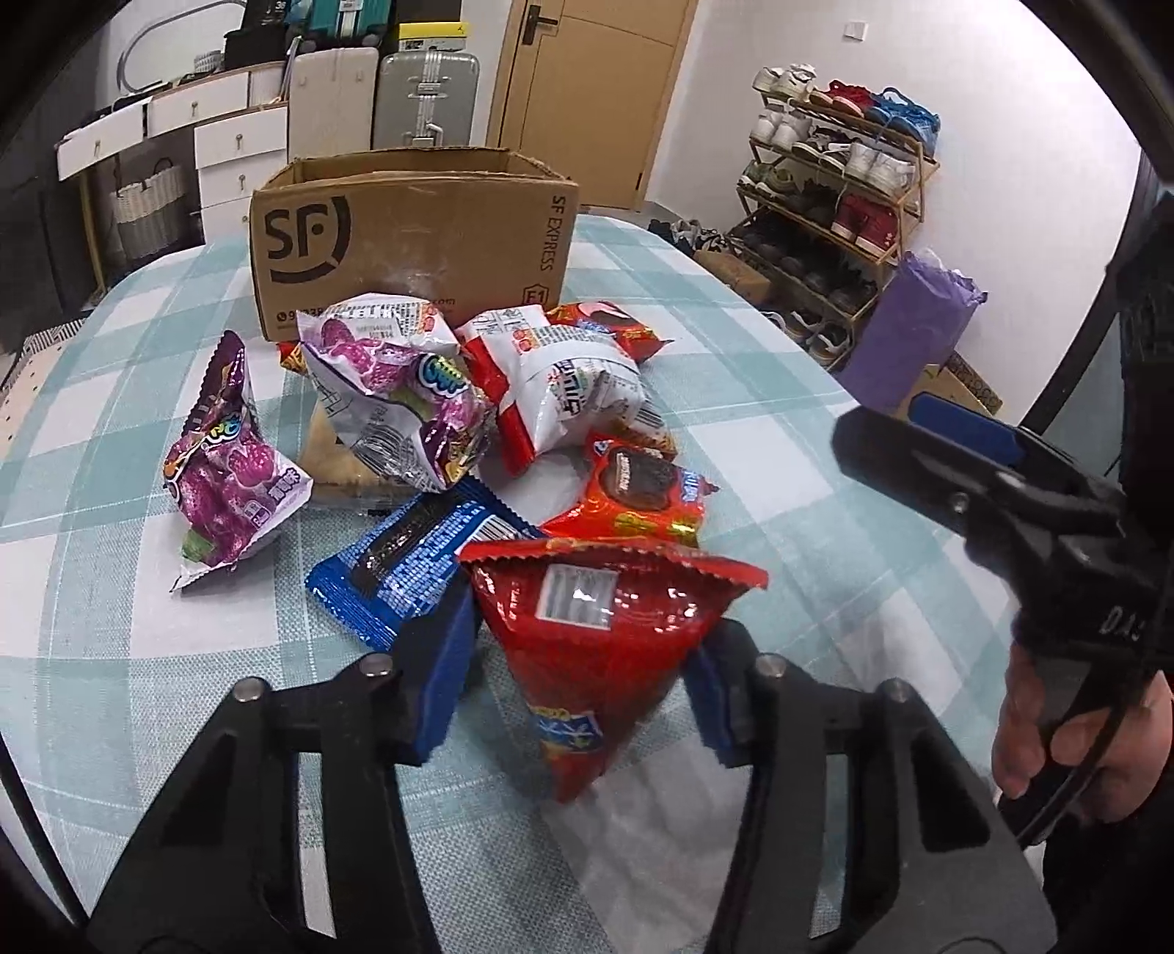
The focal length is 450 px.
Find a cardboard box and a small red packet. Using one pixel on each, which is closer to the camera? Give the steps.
Cardboard box: at (467, 230), depth: about 27.0 cm
Small red packet: at (633, 336), depth: about 31.1 cm
Depths: 27.0 < 31.1
Answer: cardboard box
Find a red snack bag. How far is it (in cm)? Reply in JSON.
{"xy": [596, 624], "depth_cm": 9.4}
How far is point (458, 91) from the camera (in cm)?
127.7
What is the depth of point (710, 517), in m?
0.248
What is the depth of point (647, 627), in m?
0.092
